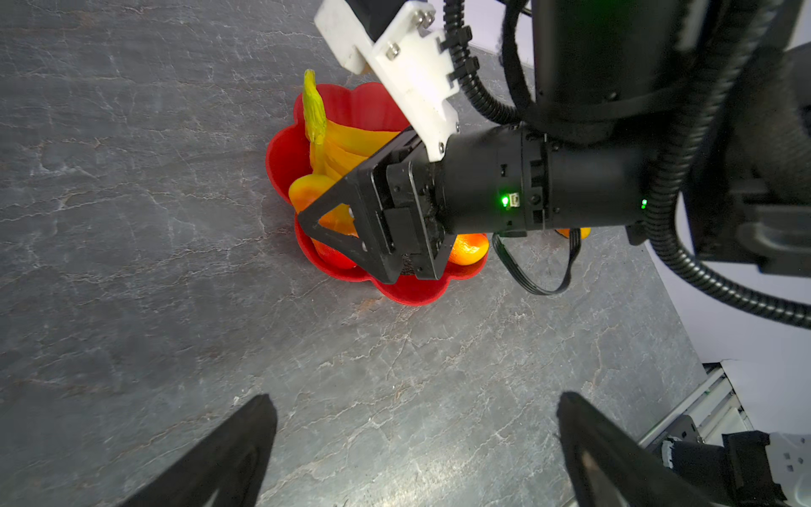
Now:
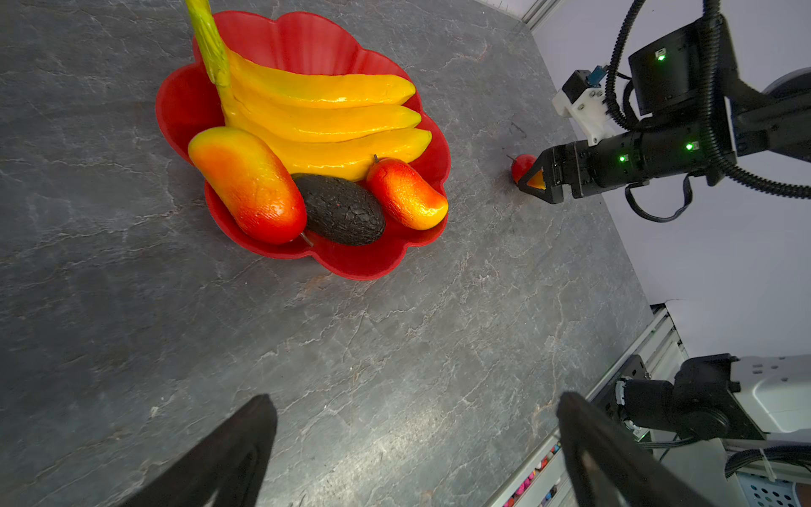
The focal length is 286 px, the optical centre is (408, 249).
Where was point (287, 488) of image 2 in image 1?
[332, 489]
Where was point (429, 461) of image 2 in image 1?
[462, 490]
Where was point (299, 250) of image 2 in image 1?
[360, 275]
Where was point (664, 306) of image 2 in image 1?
[720, 365]
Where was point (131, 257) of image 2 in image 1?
[230, 271]
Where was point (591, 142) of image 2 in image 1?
hidden
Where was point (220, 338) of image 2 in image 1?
[289, 345]
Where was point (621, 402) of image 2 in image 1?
[669, 465]
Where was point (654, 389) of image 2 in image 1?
[708, 455]
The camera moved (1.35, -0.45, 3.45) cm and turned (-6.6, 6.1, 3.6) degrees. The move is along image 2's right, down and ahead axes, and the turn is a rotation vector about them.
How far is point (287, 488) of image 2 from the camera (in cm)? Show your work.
Match in image 1: (332, 489)
Lens distortion: small, but non-square pixels can throw off triangulation
Estimated depth ≈ 21.0 cm
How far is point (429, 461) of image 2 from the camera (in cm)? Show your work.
Match in image 1: (462, 490)
Lens distortion: small, but non-square pixels can throw off triangulation
Estimated depth ≈ 26.9 cm
